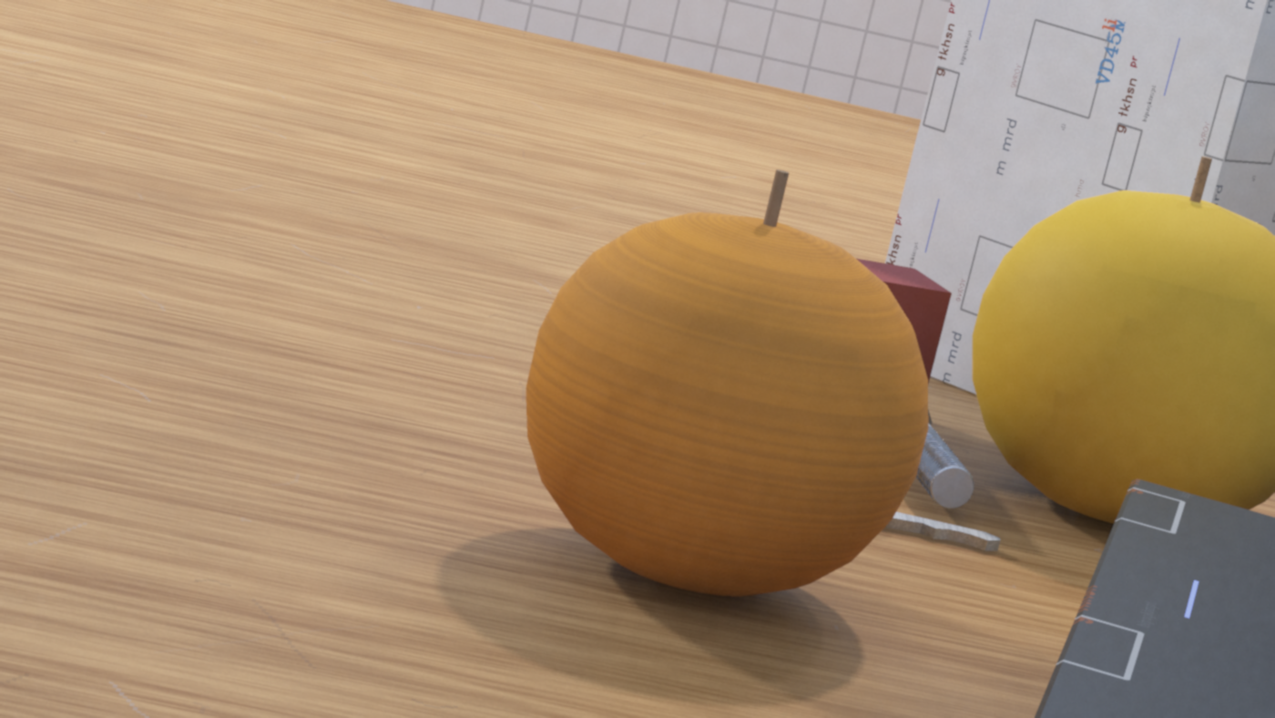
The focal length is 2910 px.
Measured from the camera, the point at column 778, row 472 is 50.5 cm away.
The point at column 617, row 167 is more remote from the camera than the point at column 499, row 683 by 54.3 cm.
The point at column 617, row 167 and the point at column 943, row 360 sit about 25.9 cm from each other.
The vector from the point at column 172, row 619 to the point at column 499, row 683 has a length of 5.3 cm.
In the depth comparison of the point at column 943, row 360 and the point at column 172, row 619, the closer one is the point at column 172, row 619.
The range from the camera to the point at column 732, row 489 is 50.5 cm.
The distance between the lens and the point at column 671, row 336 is 50.6 cm.
